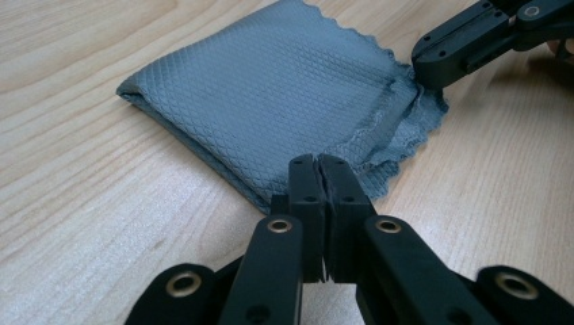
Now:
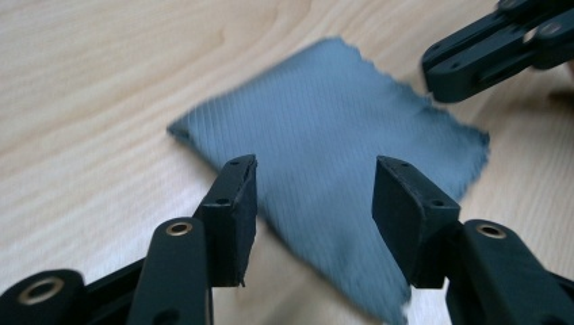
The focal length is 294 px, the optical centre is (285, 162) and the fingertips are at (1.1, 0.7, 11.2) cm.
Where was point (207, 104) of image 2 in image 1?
[160, 61]
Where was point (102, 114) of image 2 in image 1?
[43, 81]
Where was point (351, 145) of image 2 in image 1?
[312, 100]
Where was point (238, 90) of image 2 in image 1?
[192, 46]
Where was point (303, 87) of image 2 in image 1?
[262, 44]
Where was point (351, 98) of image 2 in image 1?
[312, 53]
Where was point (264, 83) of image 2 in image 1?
[220, 40]
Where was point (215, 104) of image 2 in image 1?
[167, 61]
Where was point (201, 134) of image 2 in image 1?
[152, 91]
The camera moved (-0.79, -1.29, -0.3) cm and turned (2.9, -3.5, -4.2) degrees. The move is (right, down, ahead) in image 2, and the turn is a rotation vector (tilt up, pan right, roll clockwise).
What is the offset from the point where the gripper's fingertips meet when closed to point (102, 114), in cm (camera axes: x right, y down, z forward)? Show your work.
Same point in image 1: (43, 81)
Lens distortion: small
With the camera's turn undone = (43, 81) rotated by (-2.9, 3.5, 4.2) degrees = (80, 84)
Disparity in y = 84 − 114 = -30 px
Pixels from centre = 84 − 162 = -78 px
Depth = (focal length × move down − pixels from centre × move ahead) / disparity = (294 × (-1.29) − (-78) × (-0.3)) / (-30) = (-379.26 − 23.4) / (-30) = -402.66 / (-30) = 13.4 cm
Right of the camera = (x − centre x) × depth / focal length = (102 − 285) × 13.4 / 294 = -8.3 cm
Down from the camera = (y − centre y) × depth / focal length = (114 − 162) × 13.4 / 294 = -2.2 cm
Offset = (right, down, depth) − fingertips = (-8.3, -2.2, 13.4) − (1.1, 0.7, 11.2) = (-9.4, -2.9, 2.2) cm
Would the fingertips close on that exact spot? no
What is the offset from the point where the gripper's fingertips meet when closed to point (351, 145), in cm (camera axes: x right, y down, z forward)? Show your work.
Same point in image 1: (312, 100)
Lens distortion: small
With the camera's turn undone = (312, 100) rotated by (-2.9, 3.5, 4.2) degrees = (334, 118)
Disparity in y = 118 − 145 = -27 px
Pixels from centre = 118 − 162 = -44 px
Depth = (focal length × move down − pixels from centre × move ahead) / disparity = (294 × (-1.29) − (-44) × (-0.3)) / (-27) = (-379.26 − 13.2) / (-27) = -392.46 / (-27) = 14.5 cm
Right of the camera = (x − centre x) × depth / focal length = (351 − 285) × 14.5 / 294 = 3.3 cm
Down from the camera = (y − centre y) × depth / focal length = (145 − 162) × 14.5 / 294 = -0.8 cm
Offset = (right, down, depth) − fingertips = (3.3, -0.8, 14.5) − (1.1, 0.7, 11.2) = (2.2, -1.5, 3.3) cm
Would the fingertips close on that exact spot? no
